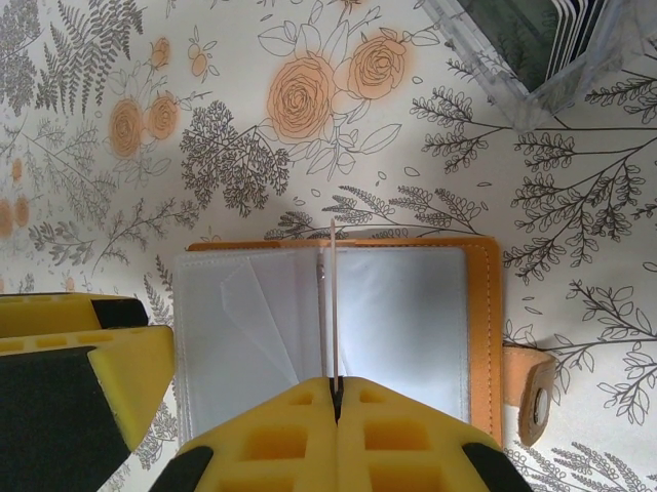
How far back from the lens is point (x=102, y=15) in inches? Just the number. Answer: 11.0
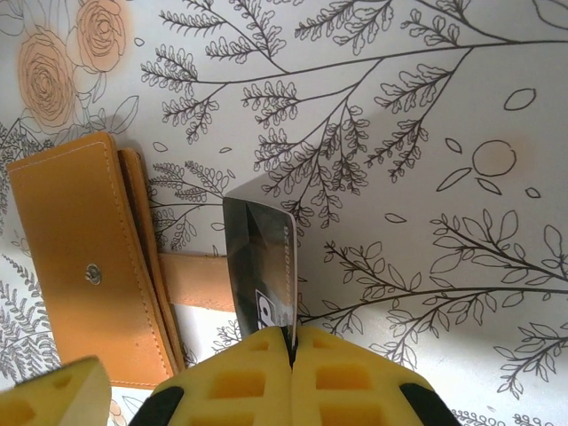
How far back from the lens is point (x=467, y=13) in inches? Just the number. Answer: 3.1
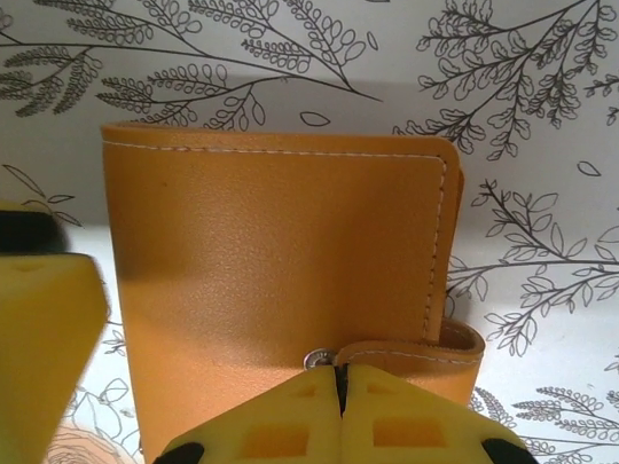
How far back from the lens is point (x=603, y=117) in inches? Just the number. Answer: 3.5
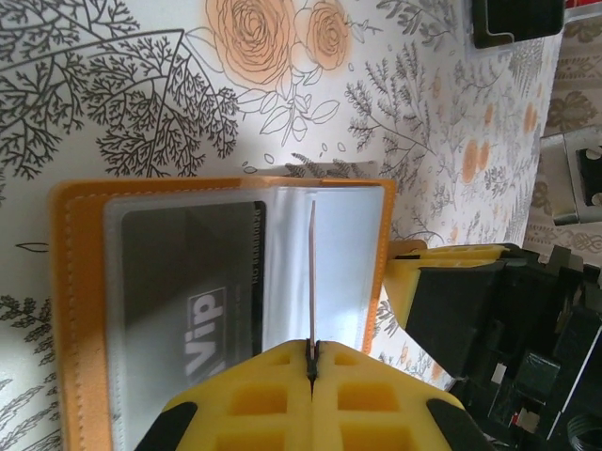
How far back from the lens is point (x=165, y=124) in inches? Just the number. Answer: 4.3
